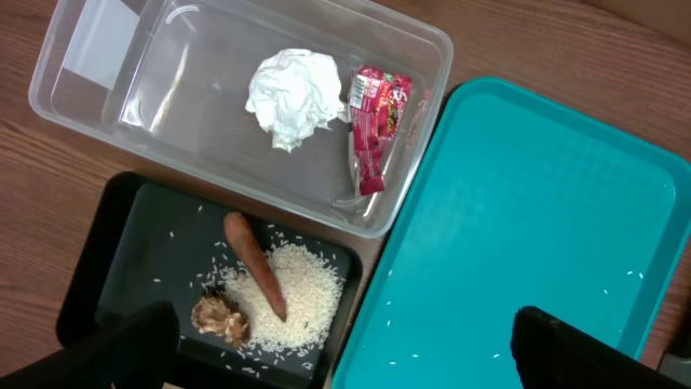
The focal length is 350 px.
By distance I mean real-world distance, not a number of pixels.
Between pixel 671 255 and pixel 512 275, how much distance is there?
0.593 feet

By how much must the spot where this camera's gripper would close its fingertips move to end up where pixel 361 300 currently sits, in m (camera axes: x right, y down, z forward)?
(0.016, 0.083, 0.294)

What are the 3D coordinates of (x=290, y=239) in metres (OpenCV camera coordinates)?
(-0.062, 0.048, 0.386)

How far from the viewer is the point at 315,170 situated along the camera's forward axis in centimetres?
38.7

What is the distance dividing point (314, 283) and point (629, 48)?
45.5 cm

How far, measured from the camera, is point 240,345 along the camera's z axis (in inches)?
14.53

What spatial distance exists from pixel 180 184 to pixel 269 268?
13.6 cm

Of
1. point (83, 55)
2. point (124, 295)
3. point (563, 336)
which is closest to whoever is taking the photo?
point (563, 336)

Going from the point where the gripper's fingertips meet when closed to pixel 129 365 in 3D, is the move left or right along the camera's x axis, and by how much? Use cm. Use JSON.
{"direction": "left", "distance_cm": 4.6}

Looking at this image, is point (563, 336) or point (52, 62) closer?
point (563, 336)

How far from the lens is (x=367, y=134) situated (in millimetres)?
365

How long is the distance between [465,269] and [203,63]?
371 millimetres

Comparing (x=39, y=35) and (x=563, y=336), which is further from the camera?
(x=39, y=35)

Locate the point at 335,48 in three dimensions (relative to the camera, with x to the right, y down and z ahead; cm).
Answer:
(-1.3, -16.1, 38.3)

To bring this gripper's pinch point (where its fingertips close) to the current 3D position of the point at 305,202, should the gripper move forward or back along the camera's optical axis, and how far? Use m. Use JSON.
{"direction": "forward", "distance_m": 0.288}

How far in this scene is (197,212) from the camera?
384mm

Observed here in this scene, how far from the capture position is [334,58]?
15.11 inches

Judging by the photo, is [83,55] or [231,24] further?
[231,24]

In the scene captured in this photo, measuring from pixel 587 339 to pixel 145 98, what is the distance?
1.419ft

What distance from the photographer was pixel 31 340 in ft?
1.239

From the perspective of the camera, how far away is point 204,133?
1.262ft

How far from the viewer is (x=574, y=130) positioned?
0.399 m

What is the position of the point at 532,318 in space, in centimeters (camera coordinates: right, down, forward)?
(4.6, 3.0, 8.6)

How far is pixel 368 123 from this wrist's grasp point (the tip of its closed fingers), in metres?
0.294

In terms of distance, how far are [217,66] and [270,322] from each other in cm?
28.6

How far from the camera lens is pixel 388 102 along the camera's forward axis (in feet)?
1.214

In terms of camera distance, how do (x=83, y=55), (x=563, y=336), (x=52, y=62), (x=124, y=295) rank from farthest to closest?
1. (x=124, y=295)
2. (x=83, y=55)
3. (x=52, y=62)
4. (x=563, y=336)
